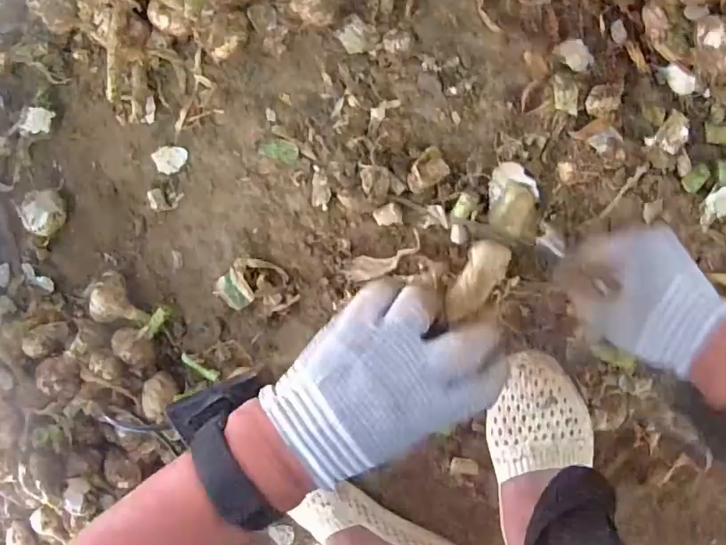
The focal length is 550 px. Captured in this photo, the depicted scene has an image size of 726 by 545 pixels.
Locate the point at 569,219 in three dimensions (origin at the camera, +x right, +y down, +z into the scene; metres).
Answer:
(0.170, -0.044, 0.426)

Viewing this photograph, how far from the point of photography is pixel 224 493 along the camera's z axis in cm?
26.3

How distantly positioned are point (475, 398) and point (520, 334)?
0.665 ft

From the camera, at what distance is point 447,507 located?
1.690ft

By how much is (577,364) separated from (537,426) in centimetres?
6.3

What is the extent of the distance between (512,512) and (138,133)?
534mm

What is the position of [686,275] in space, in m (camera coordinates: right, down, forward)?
(0.200, 0.001, 0.297)

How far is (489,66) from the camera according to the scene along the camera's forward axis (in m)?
0.428

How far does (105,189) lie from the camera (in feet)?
1.898

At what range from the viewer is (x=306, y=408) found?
0.921 feet

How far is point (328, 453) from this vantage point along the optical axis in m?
0.278

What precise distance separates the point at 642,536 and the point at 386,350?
1.319 ft

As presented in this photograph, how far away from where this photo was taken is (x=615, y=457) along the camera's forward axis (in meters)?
0.449

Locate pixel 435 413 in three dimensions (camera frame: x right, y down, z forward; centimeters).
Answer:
(3.7, 7.2, 27.2)

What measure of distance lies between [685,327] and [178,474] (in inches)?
11.98

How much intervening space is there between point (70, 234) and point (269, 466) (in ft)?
1.619

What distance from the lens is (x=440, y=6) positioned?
1.388ft

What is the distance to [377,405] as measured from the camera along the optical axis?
0.892ft
